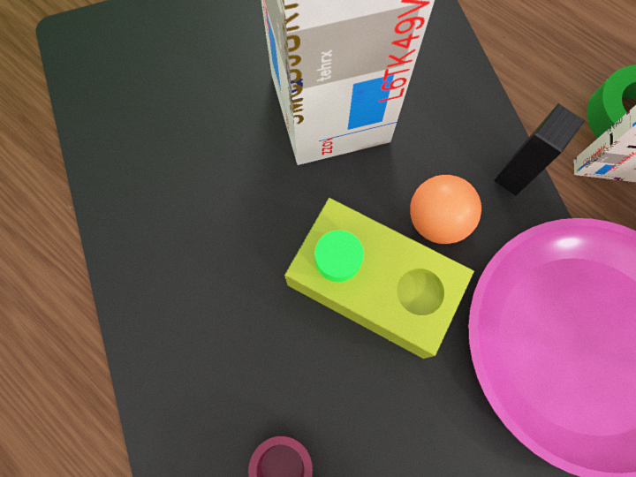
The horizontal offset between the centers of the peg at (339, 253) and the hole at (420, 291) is 4.7 cm.
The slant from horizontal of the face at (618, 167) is 90°.
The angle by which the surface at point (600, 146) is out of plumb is 0°.
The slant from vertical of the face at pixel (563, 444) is 57°.
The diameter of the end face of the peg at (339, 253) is 2.5 cm.
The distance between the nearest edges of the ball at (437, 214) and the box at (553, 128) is 2.6 cm.
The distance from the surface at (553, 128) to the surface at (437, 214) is 7.2 cm.
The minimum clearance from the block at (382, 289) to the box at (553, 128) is 6.7 cm.
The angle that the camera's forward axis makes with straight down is 17°.
